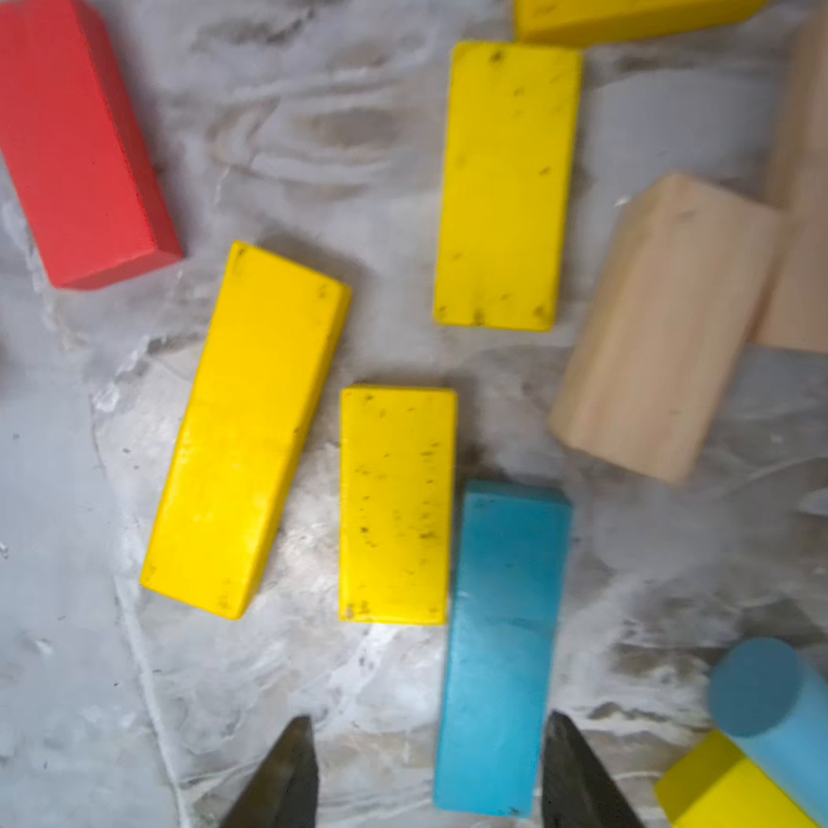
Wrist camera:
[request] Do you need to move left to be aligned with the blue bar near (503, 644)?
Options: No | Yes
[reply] No
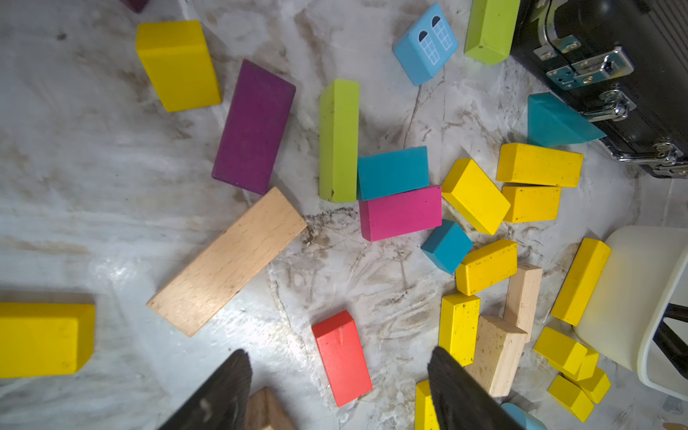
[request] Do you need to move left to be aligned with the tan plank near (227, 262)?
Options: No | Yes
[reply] Yes
